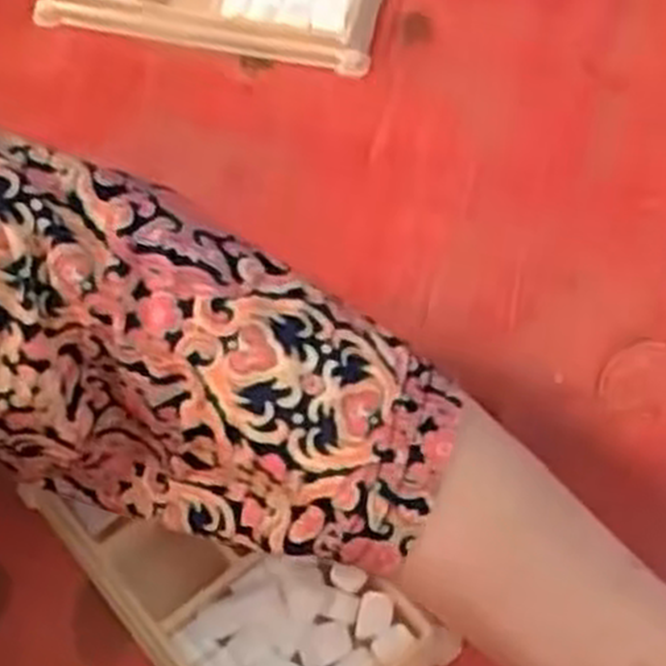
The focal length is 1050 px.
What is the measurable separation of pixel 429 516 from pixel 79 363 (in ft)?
0.319

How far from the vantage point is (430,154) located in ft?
1.441

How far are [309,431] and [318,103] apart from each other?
0.740 ft

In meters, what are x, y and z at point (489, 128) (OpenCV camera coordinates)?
(0.065, -0.083, 0.443)

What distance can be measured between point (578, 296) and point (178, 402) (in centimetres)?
19.1

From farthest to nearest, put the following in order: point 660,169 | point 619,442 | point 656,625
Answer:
point 660,169 → point 619,442 → point 656,625

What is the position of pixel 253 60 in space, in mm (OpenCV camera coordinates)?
(-31, -110, 452)

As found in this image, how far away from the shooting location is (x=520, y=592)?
24.8 centimetres

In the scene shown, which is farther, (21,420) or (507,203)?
(507,203)

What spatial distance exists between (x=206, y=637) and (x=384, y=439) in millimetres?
113

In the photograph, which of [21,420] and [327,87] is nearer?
[21,420]

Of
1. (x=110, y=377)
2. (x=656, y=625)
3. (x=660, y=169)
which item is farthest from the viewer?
(x=660, y=169)

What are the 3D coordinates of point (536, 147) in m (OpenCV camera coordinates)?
(0.083, -0.075, 0.436)

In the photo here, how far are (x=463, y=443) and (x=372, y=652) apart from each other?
10.0 cm

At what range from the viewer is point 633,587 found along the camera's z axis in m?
0.256

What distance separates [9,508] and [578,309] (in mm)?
215

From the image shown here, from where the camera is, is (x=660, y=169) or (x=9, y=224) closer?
(x=9, y=224)

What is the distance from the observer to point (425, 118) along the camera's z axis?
445 millimetres

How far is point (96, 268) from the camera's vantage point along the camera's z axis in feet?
0.840

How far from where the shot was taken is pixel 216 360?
25.6 centimetres

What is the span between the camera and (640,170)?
427 millimetres

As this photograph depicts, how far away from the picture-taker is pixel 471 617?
25.1cm

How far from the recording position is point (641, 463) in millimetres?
358
